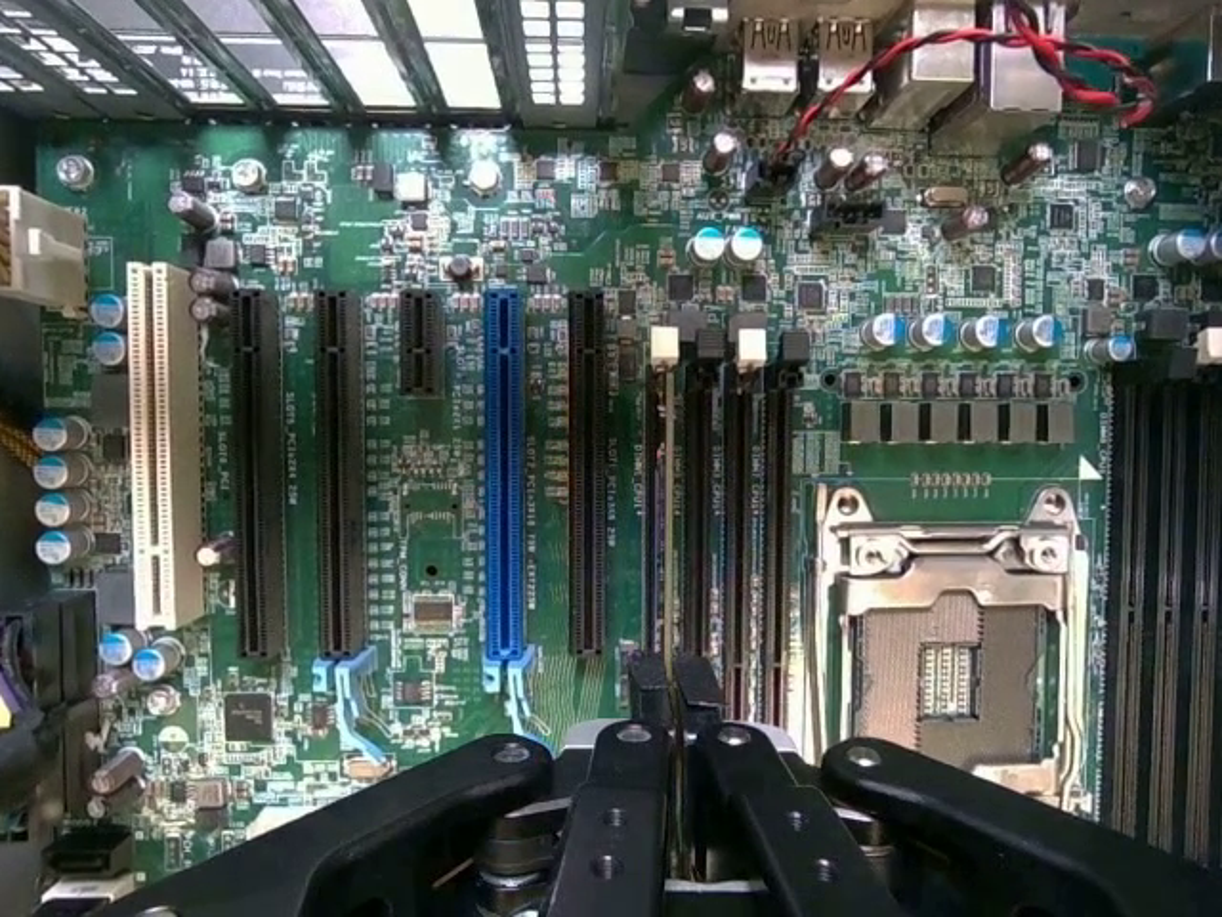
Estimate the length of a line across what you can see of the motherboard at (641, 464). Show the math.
Real size ≈ 26.7 cm
Edges: (59, 503), (1110, 433)
Size in pixels = √((1110 - 59)² + (503 - 433)²) = 1053 px
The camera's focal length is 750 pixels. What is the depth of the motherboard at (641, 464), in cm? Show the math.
Distance from the camera = focal length × real size / size in pixels = 750 × 26.7 / 1053 = 19.0 cm
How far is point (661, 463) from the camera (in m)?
0.180
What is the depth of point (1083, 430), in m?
0.198
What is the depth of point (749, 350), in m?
0.174
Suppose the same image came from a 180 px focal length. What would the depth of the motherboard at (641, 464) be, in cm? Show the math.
Distance from the camera = focal length × real size / size in pixels = 180 × 26.7 / 1053 = 4.6 cm
